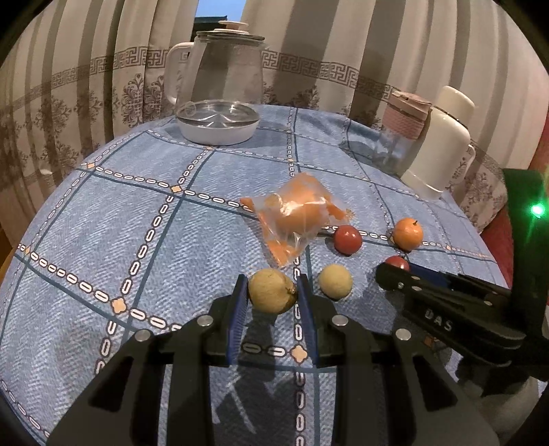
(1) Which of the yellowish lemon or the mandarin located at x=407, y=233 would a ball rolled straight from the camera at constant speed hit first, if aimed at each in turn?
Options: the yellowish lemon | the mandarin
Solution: the yellowish lemon
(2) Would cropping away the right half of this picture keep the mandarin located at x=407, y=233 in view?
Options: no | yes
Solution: no
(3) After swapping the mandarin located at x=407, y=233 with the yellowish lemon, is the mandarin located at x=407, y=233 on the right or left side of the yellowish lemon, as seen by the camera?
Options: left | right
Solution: left
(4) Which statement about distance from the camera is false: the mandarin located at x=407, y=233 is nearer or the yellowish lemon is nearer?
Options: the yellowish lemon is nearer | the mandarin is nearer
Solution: the mandarin is nearer
